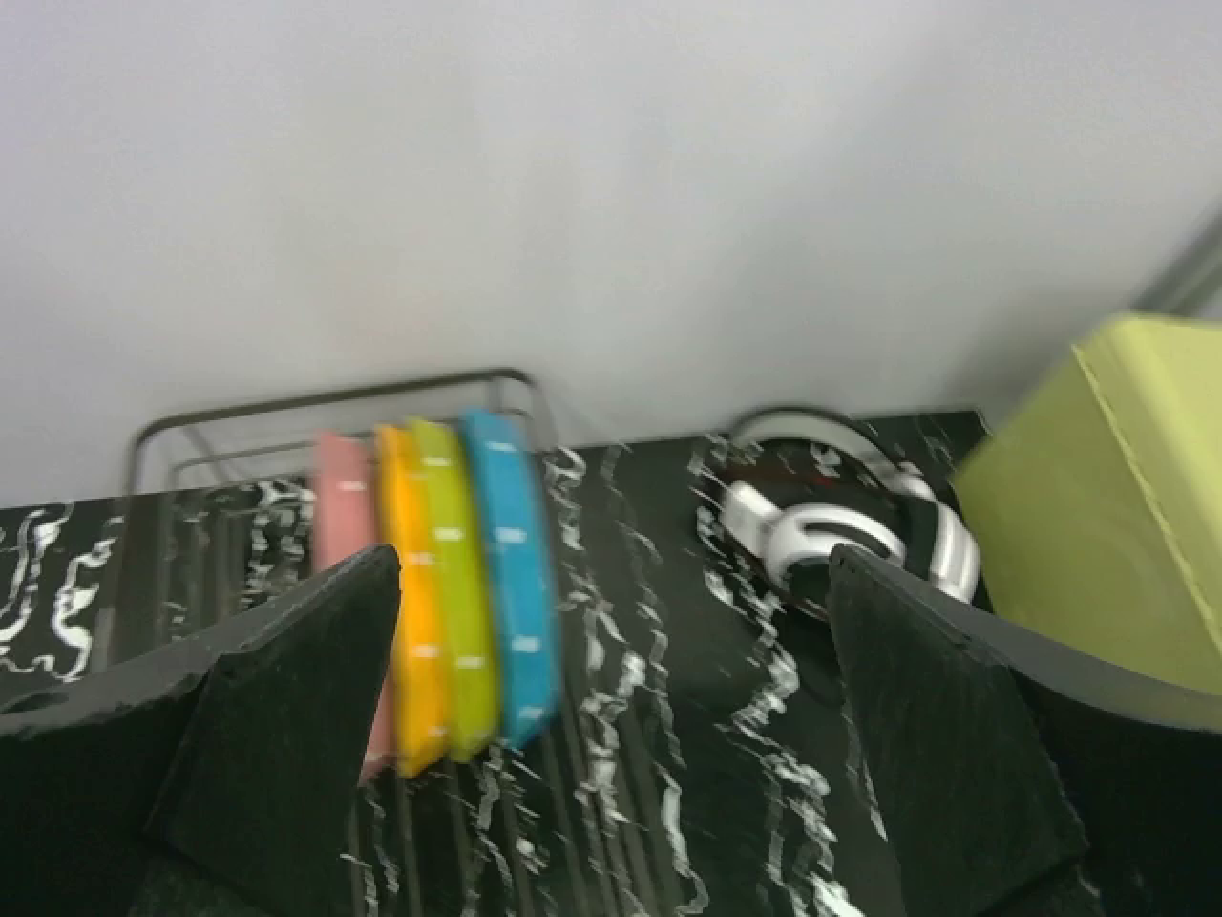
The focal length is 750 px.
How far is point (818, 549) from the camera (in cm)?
48.7
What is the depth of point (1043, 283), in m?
0.53
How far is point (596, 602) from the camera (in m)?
0.54
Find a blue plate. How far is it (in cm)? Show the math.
Position in the image: (499, 459)
Opposite edges: (495, 415), (538, 729)
Size in the image = sqrt((538 - 495)^2 + (729 - 415)^2) = 317 px
Actual size: about 16.6 cm
Distance = focal length * actual size / size in the image = 750 * 16.6 / 317 = 39.3 cm
